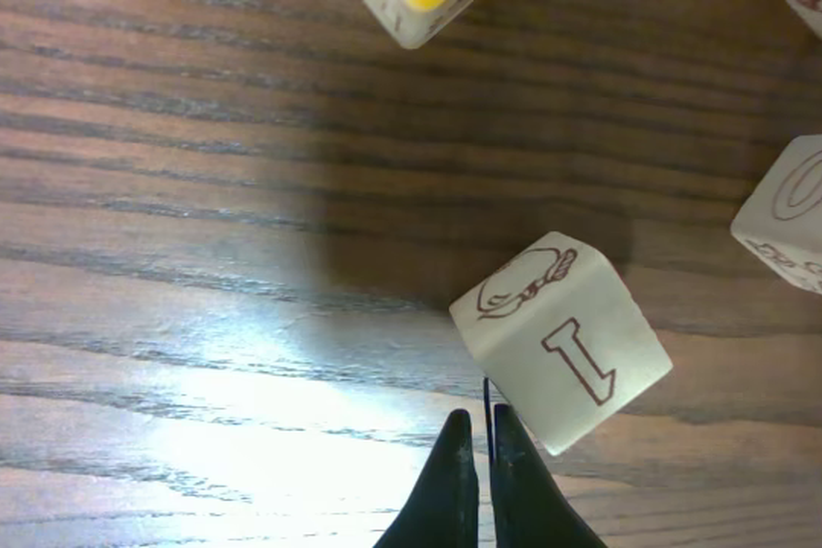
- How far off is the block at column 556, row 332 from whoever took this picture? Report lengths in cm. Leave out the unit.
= 9.0
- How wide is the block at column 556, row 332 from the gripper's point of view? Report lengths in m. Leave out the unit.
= 0.030
